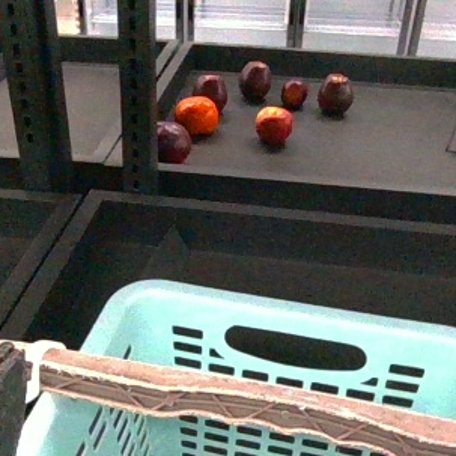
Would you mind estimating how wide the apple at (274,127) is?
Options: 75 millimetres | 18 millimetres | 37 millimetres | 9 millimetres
75 millimetres
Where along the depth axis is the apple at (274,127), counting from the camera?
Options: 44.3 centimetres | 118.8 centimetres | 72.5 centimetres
118.8 centimetres
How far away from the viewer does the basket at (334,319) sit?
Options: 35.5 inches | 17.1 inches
17.1 inches
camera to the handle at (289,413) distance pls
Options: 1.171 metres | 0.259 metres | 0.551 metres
0.259 metres
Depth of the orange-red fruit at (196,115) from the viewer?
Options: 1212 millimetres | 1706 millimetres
1212 millimetres
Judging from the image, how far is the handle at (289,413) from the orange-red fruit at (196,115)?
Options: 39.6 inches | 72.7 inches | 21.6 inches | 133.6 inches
39.6 inches
